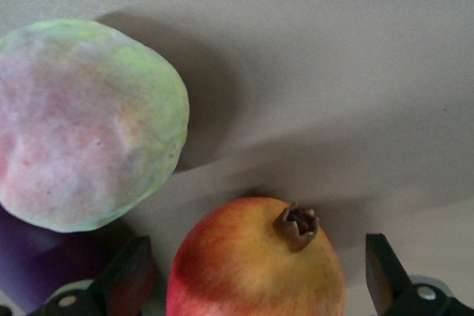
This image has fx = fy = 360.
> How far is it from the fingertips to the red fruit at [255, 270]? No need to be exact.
33 millimetres.
